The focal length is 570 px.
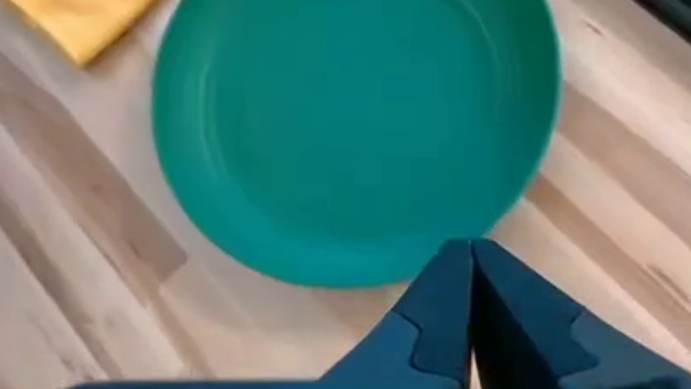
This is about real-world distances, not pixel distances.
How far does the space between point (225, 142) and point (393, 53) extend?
0.416 ft

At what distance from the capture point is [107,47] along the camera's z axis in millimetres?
449

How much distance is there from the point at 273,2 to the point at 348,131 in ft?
0.351

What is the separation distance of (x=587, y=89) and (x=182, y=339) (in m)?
0.311

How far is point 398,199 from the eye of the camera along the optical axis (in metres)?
0.360

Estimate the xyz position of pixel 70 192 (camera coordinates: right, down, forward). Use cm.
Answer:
(-19.5, -0.2, 43.3)

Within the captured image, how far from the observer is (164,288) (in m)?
0.401

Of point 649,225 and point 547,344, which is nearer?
point 547,344

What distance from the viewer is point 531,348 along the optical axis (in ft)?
0.213

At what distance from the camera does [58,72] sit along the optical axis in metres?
0.457

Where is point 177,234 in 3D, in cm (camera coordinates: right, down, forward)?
(-11.3, 2.7, 40.6)

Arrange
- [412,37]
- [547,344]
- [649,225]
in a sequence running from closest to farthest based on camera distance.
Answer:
[547,344]
[649,225]
[412,37]

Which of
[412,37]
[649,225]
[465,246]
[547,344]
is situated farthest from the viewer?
[412,37]

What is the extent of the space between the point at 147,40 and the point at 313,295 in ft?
0.759

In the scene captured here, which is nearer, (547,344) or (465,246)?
(547,344)

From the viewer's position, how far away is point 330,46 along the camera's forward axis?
386mm

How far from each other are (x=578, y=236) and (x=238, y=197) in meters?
0.218

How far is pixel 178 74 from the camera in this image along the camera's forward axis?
1.288 feet

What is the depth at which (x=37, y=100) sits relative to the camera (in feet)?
1.498

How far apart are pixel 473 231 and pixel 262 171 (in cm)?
14.4

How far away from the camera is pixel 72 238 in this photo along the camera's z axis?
42.6 cm

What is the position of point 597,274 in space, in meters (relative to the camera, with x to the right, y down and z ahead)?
(0.154, 0.049, 0.331)

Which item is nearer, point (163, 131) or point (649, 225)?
point (649, 225)
